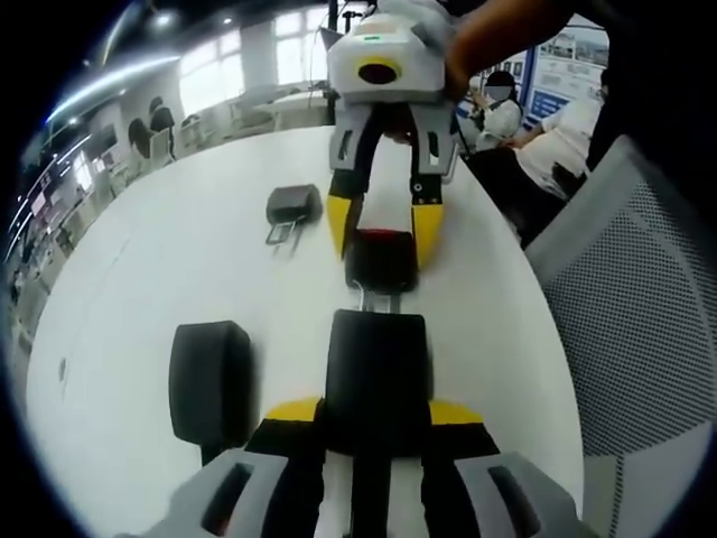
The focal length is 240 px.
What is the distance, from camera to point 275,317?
0.154m

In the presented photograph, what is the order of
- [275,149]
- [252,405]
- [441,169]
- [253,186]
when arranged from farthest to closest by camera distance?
[275,149], [253,186], [441,169], [252,405]

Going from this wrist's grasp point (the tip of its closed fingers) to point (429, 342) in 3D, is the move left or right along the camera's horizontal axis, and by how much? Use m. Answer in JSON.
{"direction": "right", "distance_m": 0.036}

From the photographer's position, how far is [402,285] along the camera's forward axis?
16.3cm

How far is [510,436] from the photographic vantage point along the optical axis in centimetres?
10.2

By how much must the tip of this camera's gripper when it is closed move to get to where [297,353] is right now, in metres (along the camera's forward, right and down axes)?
(0.023, -0.047, -0.017)

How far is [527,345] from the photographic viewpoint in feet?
0.459

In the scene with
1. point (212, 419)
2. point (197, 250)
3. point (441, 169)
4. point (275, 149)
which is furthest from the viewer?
point (275, 149)

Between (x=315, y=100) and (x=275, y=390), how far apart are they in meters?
2.163

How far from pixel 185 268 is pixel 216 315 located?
83 mm

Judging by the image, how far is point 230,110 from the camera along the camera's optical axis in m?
2.671

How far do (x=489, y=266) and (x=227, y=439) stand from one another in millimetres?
225

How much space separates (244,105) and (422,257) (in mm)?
4514

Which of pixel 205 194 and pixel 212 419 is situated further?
pixel 205 194

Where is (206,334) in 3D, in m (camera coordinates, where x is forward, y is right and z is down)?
(0.113, -0.094, 0.028)

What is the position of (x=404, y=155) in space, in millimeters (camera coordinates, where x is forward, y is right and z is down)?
(342, 60, -214)

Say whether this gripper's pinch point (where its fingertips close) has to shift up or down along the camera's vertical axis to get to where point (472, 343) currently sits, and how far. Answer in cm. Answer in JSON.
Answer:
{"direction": "up", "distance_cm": 2.1}

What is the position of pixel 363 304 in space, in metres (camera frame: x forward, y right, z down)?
(0.162, -0.003, 0.012)

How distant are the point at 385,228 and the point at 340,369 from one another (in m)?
0.147

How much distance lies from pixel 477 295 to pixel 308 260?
0.447 ft

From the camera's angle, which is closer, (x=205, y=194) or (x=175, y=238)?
(x=175, y=238)

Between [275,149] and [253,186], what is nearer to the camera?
[253,186]

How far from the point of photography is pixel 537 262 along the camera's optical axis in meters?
0.198

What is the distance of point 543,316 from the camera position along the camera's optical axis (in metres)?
0.155

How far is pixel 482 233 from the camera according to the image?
0.216m

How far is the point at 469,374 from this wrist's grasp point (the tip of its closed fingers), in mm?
61

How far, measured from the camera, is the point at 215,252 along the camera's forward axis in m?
0.196
